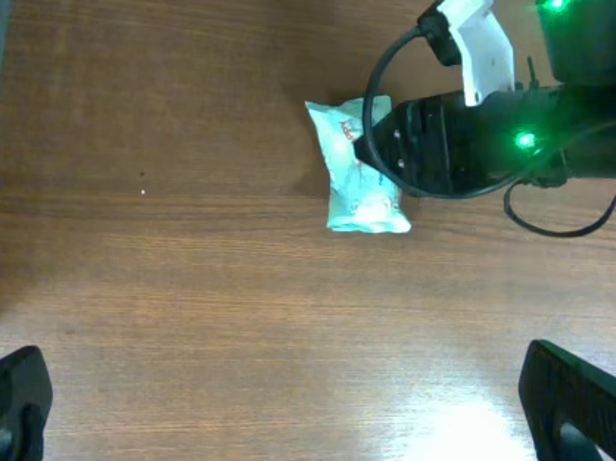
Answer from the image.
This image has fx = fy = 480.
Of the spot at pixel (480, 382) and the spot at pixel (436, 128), the spot at pixel (480, 382) is lower.
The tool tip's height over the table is 0.33 m.
